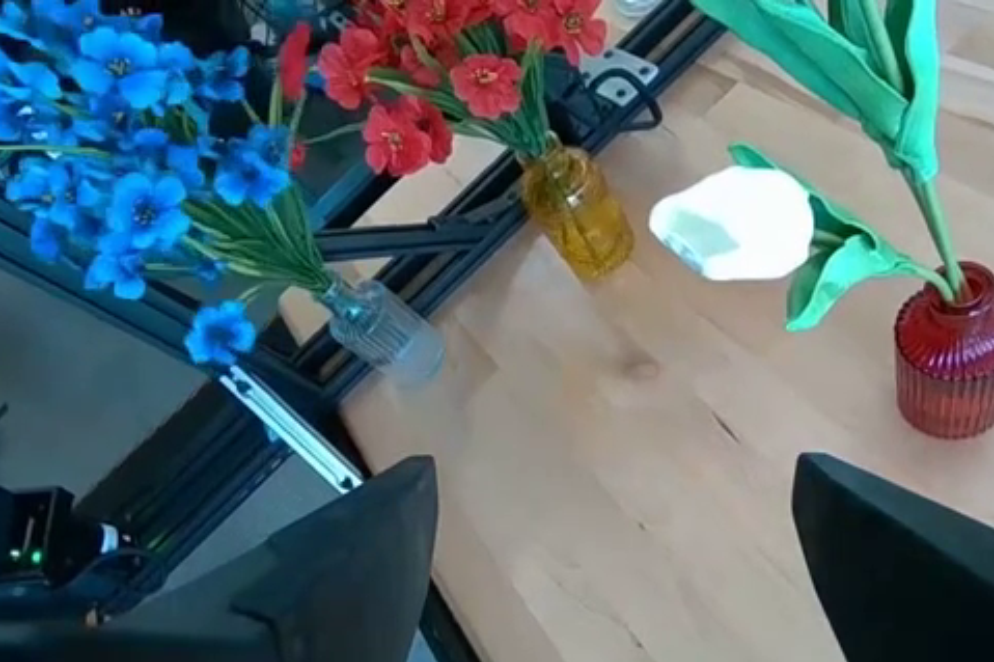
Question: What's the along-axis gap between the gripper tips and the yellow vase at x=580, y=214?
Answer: ~427 mm.

